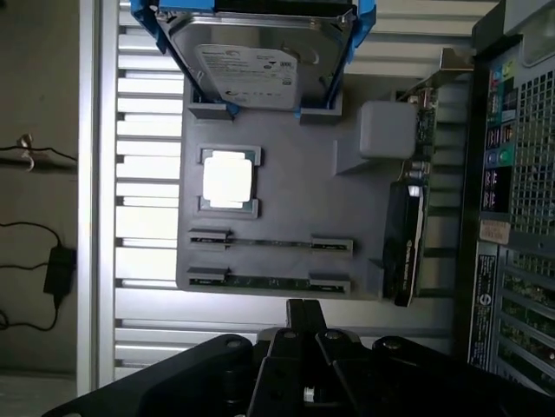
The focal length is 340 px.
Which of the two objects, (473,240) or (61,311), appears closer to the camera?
(473,240)

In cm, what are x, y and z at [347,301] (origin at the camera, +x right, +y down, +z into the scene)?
(6.7, 8.3, 32.2)

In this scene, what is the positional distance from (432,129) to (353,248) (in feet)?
0.416

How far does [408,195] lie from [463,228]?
0.104 metres

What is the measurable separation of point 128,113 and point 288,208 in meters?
0.177

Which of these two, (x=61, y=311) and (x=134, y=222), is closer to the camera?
(x=134, y=222)

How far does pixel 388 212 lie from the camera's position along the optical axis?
28.5 centimetres

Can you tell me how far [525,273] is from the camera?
26.6cm

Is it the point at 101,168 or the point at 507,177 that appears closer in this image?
the point at 507,177

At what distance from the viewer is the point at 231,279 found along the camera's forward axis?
1.023 feet

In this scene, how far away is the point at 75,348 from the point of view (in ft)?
3.858

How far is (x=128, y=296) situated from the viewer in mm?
329

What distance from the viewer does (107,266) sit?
32.8 centimetres

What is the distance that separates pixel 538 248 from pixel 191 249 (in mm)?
274

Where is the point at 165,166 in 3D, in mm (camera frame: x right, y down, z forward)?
(-106, -44, 323)

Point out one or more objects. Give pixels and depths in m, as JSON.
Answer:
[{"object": "square processor", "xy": [227, 180], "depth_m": 0.300}, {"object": "silver hard drive", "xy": [256, 65], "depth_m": 0.213}, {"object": "grey fixture tray", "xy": [286, 187], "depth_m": 0.314}, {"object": "upright green expansion card", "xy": [408, 252], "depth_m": 0.243}]

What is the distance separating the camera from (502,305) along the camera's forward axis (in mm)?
292

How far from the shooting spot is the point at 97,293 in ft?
1.092
